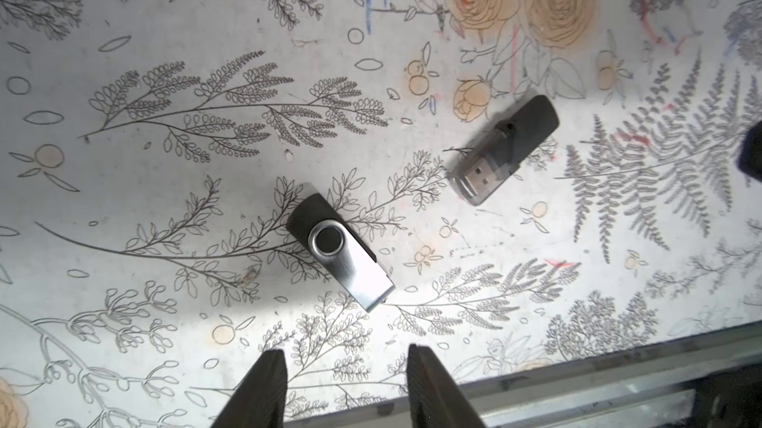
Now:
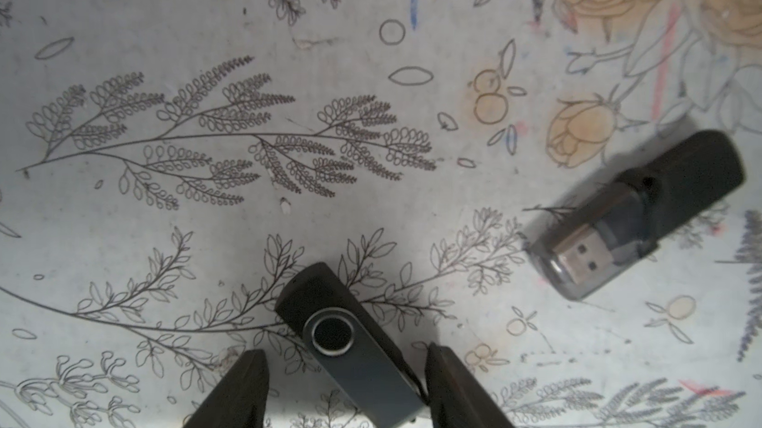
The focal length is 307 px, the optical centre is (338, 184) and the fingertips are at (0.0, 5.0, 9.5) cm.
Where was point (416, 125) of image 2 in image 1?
[374, 96]
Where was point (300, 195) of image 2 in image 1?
[299, 147]
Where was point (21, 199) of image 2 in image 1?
[81, 160]
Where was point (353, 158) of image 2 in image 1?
[334, 120]
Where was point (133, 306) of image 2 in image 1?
[172, 241]
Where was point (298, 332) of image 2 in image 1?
[303, 243]
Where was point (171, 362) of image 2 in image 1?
[203, 284]
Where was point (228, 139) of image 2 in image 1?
[247, 108]
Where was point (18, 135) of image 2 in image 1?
[81, 109]
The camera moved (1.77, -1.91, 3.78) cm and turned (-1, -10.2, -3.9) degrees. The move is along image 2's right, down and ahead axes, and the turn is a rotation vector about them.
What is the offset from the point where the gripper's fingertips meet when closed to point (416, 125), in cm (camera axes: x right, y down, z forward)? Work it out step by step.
Same point in image 1: (374, 96)
Lens distortion: small, but non-square pixels can throw off triangulation
Depth by eye ≈ 8.1 cm
Right of the camera = (x - centre x) · depth / focal length = (416 - 338) · 8.1 / 307 = 2.1 cm
Down from the camera = (y - centre y) · depth / focal length = (125 - 184) · 8.1 / 307 = -1.6 cm
Offset = (right, down, depth) - fingertips = (2.1, -1.6, 8.1) - (0.0, 5.0, 9.5) = (2.1, -6.6, -1.4) cm
Between the fingers? no
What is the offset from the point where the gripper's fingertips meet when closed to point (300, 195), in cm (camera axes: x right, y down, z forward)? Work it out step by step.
Same point in image 1: (299, 147)
Lens distortion: small
Without the rotation = (299, 147) rotated by (1, 10.2, 3.9) degrees = (357, 141)
Shift in x = 357 - 300 = 57 px
Pixels from centre = 357 - 338 = 19 px
Depth = (focal length · move right - pixels from centre · move ahead) / shift = (307 · 1.77 - 19 · 3.78) / 57 = (543.39 - 71.82) / 57 = 471.57 / 57 = 8.3 cm
Right of the camera = (x - centre x) · depth / focal length = (300 - 338) · 8.3 / 307 = -1.0 cm
Down from the camera = (y - centre y) · depth / focal length = (195 - 184) · 8.3 / 307 = 0.3 cm
Offset = (right, down, depth) - fingertips = (-1.0, 0.3, 8.3) - (0.0, 5.0, 9.5) = (-1.0, -4.7, -1.2) cm
Between the fingers? no
